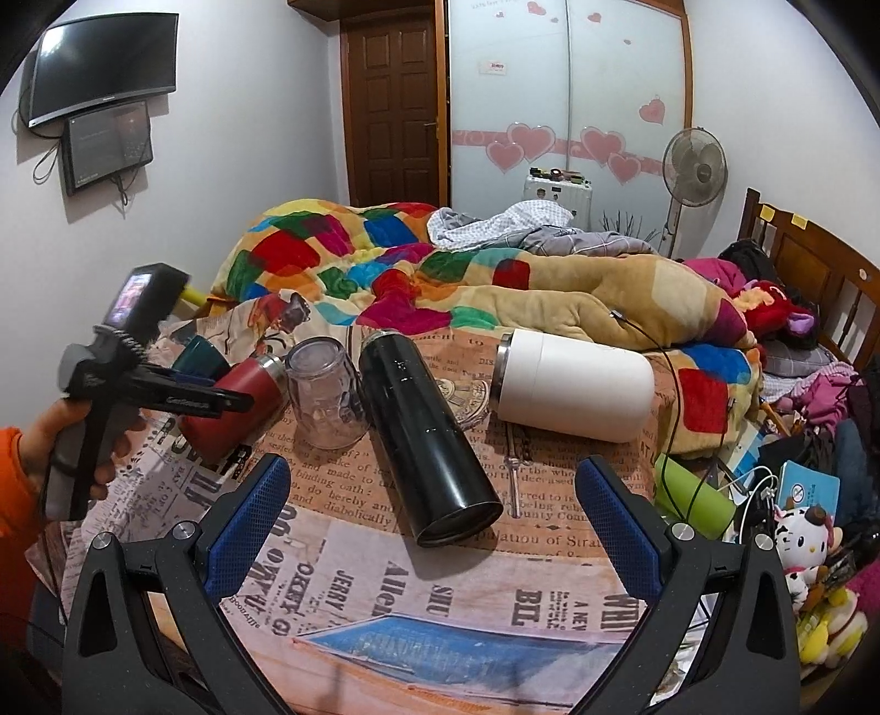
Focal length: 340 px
Told to pick the object farther left in the photo, which should the robot choose: the black flask at (429,440) or the red cup at (218,434)?

the red cup

If someone looked at this image through the back of the sheet, on which side of the black flask at (429,440) would they see the red cup at (218,434), left or right?

right

